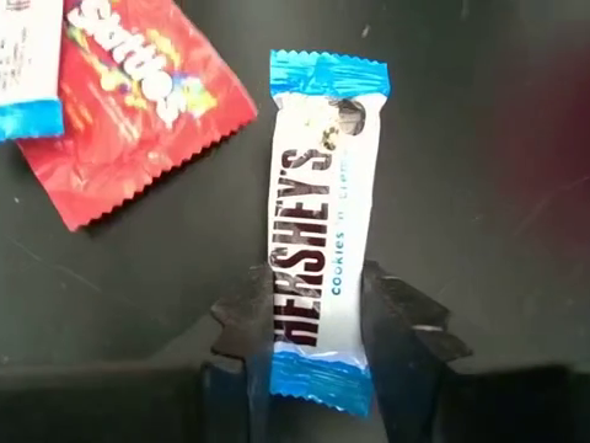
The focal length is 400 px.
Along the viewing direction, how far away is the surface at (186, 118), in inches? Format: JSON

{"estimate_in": 5.4}

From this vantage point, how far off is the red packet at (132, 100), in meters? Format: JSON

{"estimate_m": 0.134}

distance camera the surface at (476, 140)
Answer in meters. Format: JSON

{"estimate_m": 0.152}

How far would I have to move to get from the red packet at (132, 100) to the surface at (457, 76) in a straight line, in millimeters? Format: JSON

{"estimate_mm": 122}

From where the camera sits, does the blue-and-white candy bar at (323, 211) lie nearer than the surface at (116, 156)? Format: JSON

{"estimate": true}

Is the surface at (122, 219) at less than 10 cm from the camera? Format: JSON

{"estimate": false}

